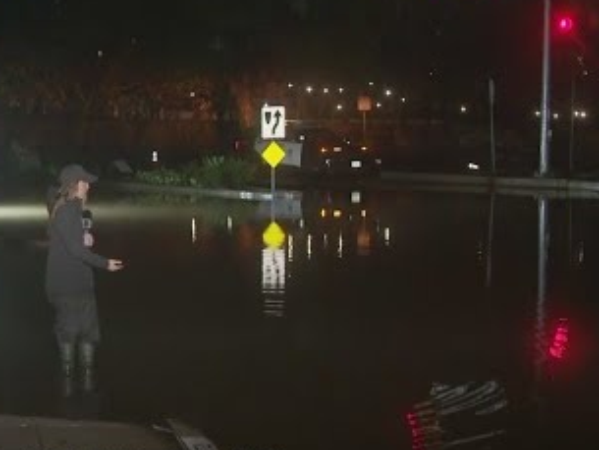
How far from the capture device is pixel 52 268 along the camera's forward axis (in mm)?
12931

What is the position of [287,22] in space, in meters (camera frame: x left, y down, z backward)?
(0.42, -7.21, -67.40)

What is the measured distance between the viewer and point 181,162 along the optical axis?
6154cm

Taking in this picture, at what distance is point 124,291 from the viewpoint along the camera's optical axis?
66.9 feet

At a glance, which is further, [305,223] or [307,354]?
[305,223]

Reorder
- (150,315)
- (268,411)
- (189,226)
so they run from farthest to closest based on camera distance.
(189,226) > (150,315) > (268,411)

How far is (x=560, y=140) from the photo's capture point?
70898 millimetres

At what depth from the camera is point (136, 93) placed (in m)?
68.7

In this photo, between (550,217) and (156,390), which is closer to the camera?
(156,390)

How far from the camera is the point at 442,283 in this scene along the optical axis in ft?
70.8

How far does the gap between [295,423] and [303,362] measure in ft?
8.84

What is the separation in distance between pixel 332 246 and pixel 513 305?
7859 mm

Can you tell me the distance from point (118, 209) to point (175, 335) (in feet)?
69.9

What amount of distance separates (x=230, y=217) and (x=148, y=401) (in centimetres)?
2167

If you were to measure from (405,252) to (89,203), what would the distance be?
15483 mm

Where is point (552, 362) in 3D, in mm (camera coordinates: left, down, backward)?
(-2026, 1099, -15033)

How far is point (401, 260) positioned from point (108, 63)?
1668 inches

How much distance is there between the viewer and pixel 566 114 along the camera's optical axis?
261 ft

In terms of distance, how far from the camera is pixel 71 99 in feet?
221

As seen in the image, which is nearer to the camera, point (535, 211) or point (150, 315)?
point (150, 315)

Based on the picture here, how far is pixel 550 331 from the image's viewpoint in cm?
1720

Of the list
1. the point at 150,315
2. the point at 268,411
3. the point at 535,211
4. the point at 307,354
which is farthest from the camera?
the point at 535,211

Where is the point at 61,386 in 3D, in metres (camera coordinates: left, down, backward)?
(1.67, 1.13, -13.18)
